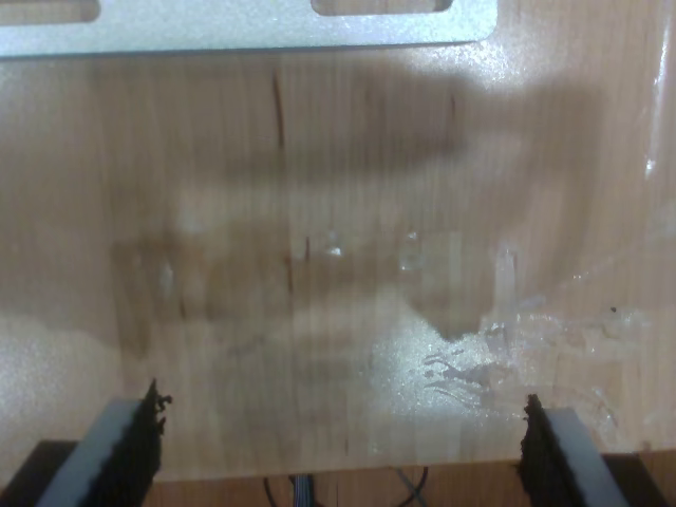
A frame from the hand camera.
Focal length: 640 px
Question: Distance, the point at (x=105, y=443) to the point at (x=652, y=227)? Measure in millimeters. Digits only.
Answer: 151

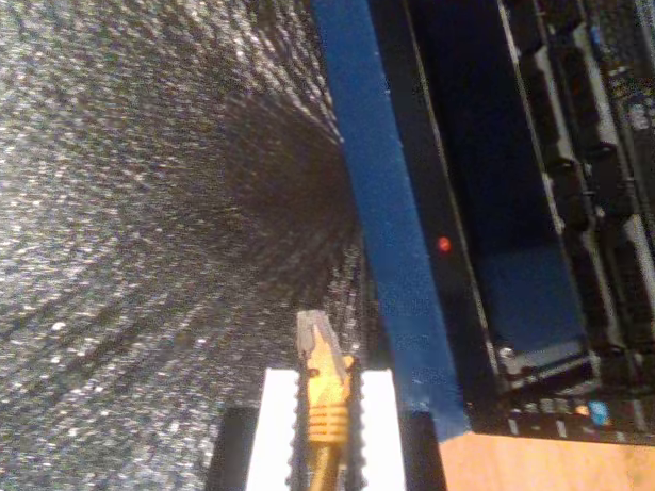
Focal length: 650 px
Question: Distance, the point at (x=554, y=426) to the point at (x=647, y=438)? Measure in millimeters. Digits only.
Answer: 87

